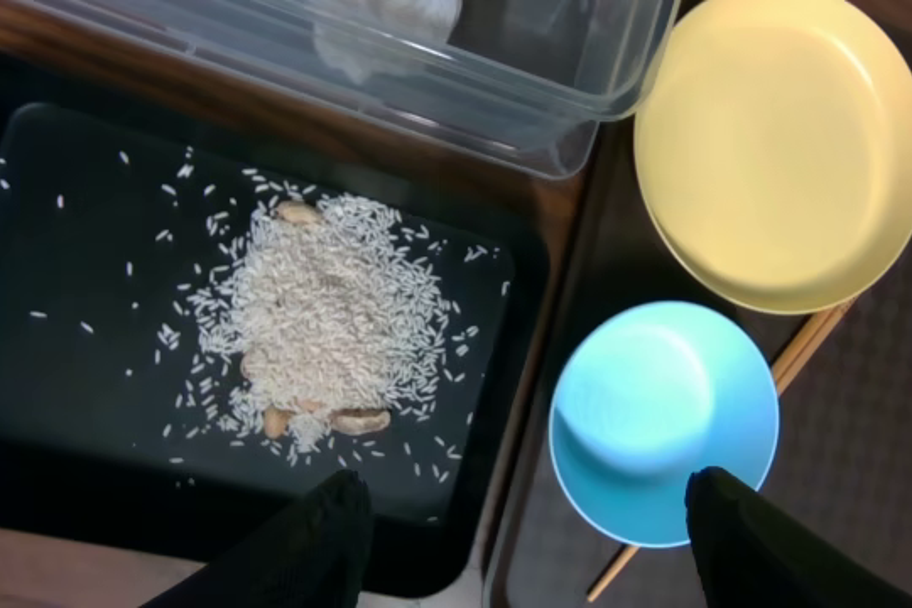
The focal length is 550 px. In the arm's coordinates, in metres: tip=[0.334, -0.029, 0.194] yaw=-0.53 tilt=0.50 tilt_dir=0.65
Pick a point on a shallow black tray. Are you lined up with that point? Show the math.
Shallow black tray: pixel (68, 490)
Where the gripper would land: (444, 368)
Offset right in the image ≈ -0.176 m
Offset up in the image ≈ -0.056 m
Image right, in the arm's axes = (cos(yaw), sin(yaw)) = (cos(-0.53), sin(-0.53)) = (0.863, -0.506)
Image up, in the arm's axes = (-sin(yaw), cos(yaw)) = (0.506, 0.863)
Move = offset right × image right + offset up × image up = -0.176 × (0.863, -0.506) + (-0.056) × (0.506, 0.863) = (-0.180, 0.041) m
Target = tip + move = (0.334, -0.029) + (-0.180, 0.041) = (0.154, 0.012) m
Distance to move = √((-0.180)² + 0.041²) = 0.185 m
Lined up (within 0.02 m)? 0.185 ≥ 0.02, so no
